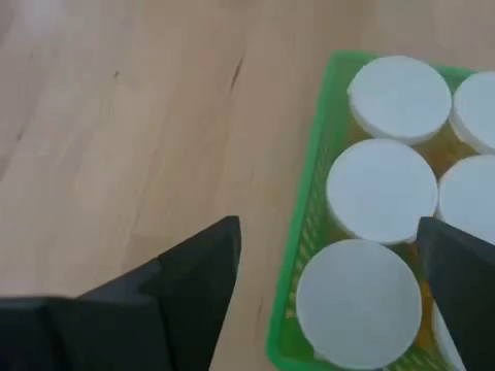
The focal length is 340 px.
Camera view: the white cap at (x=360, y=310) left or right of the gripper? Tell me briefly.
To bring the tool in line with the white cap at (x=360, y=310), nudge it right.
